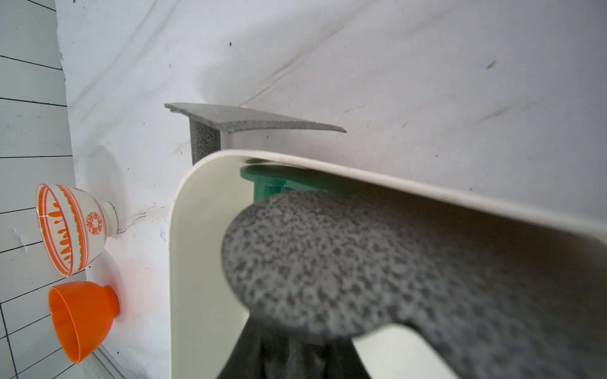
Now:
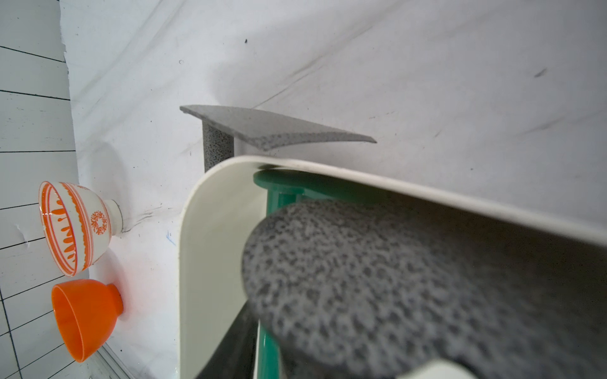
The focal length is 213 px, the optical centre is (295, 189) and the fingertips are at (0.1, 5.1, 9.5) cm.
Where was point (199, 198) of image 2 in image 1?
[187, 192]
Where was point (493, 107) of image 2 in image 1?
[453, 98]
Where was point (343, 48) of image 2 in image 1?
[318, 47]
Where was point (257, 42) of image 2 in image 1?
[241, 44]
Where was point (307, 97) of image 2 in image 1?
[288, 94]
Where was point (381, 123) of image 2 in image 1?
[354, 116]
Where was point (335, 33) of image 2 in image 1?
[310, 34]
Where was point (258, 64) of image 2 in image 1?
[242, 65]
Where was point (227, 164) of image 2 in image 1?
[212, 158]
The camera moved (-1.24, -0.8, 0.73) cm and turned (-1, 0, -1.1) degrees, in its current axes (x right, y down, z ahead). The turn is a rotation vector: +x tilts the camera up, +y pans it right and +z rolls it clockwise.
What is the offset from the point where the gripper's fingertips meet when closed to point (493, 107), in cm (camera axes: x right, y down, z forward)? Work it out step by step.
In image 1: (453, 98)
Lens distortion: small
Without the rotation = (453, 98) rotated by (1, 0, 1.1) degrees = (456, 97)
Parallax in x = 456 - 493 = -37 px
Pixels from centre = 456 - 295 = 161 px
Depth = (focal length * move right - pixels from centre * move ahead) / parallax = (213 * (-1.24) - 161 * 0.73) / (-37) = (-264.12 - 117.53) / (-37) = -381.65 / (-37) = 10.3 cm
Right of the camera: about 9.7 cm
Down from the camera: about -3.7 cm
Offset = (right, down, depth) - fingertips = (9.7, -3.7, 10.3) - (0.1, 5.1, 9.5) = (9.6, -8.8, 0.8) cm
Between the fingers? no
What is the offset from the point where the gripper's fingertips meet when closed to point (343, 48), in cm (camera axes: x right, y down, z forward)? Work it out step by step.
In image 1: (318, 47)
Lens distortion: small
Without the rotation = (318, 47) rotated by (1, 0, 1.1) degrees = (321, 42)
Parallax in x = 321 - 343 = -22 px
Pixels from centre = 321 - 295 = 26 px
Depth = (focal length * move right - pixels from centre * move ahead) / parallax = (213 * (-1.24) - 26 * 0.73) / (-22) = (-264.12 - 18.98) / (-22) = -283.1 / (-22) = 12.9 cm
Right of the camera: about 2.9 cm
Down from the camera: about -8.0 cm
Offset = (right, down, depth) - fingertips = (2.9, -8.0, 12.9) - (0.1, 5.1, 9.5) = (2.8, -13.1, 3.4) cm
Between the fingers? no
